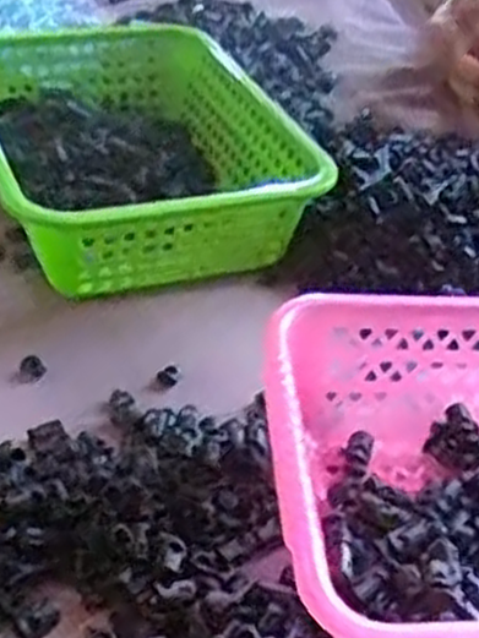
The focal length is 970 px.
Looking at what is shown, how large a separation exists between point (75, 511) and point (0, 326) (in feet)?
0.677

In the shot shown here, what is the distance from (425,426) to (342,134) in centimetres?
29.4

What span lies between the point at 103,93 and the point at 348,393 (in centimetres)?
43.5

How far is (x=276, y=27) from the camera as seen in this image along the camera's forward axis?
1.073 metres

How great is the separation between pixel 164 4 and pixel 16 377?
659 millimetres

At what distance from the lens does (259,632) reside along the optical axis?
16.94 inches

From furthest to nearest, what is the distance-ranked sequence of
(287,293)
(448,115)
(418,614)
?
(448,115) > (287,293) > (418,614)

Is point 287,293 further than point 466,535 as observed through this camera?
Yes

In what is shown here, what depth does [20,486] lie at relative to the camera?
482mm

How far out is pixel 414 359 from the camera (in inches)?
21.42

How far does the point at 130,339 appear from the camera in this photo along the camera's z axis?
25.65 inches

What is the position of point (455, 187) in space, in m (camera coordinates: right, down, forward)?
(0.157, -0.095, 0.714)

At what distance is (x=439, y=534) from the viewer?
1.539 ft

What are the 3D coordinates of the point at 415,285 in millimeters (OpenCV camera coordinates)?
(122, -23, 670)

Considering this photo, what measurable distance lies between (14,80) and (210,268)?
11.25 inches

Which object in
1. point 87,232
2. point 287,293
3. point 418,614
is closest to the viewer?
point 418,614

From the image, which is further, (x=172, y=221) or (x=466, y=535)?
(x=172, y=221)

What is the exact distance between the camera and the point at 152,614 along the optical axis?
0.437 m

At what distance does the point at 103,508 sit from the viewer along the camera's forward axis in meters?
0.472

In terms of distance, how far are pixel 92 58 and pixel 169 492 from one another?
1.589 feet

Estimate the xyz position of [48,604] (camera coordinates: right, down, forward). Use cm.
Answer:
(-8.8, 13.2, 44.5)

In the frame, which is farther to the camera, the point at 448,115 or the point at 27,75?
the point at 448,115

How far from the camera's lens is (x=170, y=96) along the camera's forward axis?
859 millimetres
